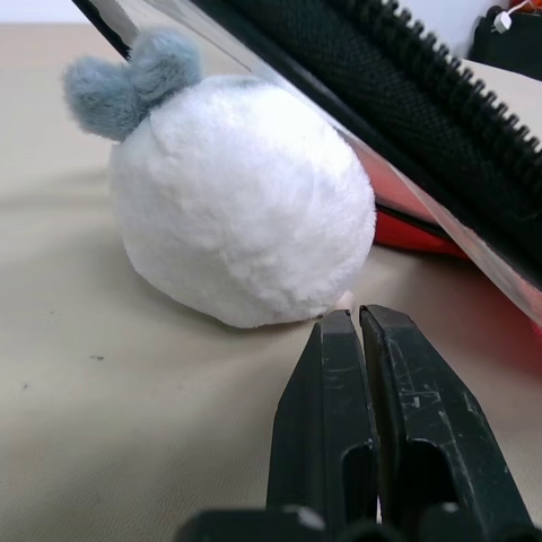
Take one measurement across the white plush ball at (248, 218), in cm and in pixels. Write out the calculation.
Actual span ~ 8.8 cm
Endpoints: (172, 29), (290, 322)
Span in pixels = sqrt((290 - 172)**2 + (322 - 29)**2) = 316 px
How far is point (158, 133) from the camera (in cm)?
11.3
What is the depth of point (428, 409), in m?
0.065
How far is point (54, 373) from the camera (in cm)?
12.8
